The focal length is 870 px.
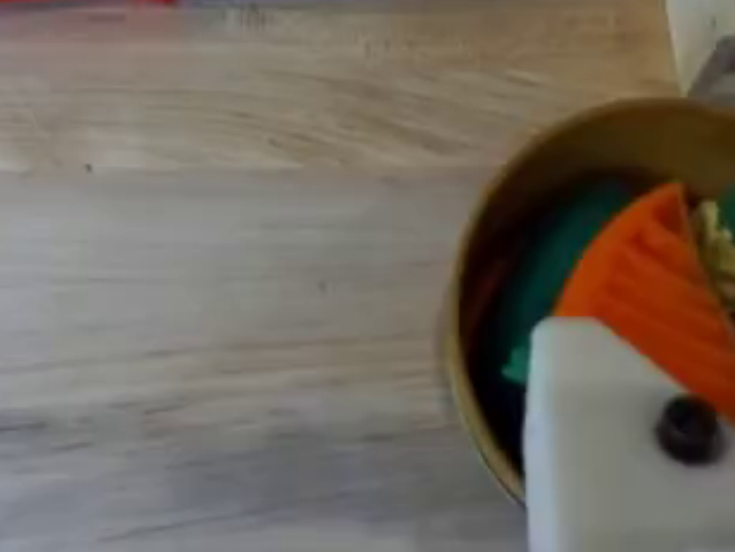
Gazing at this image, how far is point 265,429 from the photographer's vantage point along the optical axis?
322 mm

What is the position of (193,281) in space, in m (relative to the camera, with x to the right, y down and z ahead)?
(-0.064, 0.002, 0.340)

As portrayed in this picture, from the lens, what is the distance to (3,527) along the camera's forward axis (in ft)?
1.03

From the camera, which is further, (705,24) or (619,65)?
(619,65)

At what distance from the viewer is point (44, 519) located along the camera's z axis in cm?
31.4

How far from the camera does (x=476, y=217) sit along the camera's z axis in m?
0.24

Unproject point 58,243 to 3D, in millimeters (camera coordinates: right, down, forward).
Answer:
(-114, -13, 346)

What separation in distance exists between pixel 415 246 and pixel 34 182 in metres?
0.15

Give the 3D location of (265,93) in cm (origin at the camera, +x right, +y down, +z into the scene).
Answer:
(-4.1, -7.6, 36.7)

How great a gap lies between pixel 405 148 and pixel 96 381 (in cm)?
14.6

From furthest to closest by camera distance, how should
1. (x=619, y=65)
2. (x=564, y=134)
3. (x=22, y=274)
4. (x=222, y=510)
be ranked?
(x=619, y=65) → (x=22, y=274) → (x=222, y=510) → (x=564, y=134)

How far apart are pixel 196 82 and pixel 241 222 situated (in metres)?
0.07

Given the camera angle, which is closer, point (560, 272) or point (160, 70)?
point (560, 272)

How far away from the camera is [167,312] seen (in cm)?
33.6

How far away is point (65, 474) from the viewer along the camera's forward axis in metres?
0.32

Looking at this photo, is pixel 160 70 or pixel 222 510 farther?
pixel 160 70

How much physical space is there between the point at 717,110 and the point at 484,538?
16.7 centimetres

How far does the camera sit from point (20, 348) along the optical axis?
33.3 centimetres

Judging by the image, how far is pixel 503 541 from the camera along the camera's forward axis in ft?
1.01

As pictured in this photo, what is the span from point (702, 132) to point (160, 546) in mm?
226

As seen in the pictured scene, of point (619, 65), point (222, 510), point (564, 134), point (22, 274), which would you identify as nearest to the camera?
point (564, 134)

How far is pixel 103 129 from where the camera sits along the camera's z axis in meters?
0.36

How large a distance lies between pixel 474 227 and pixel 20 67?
0.22 metres
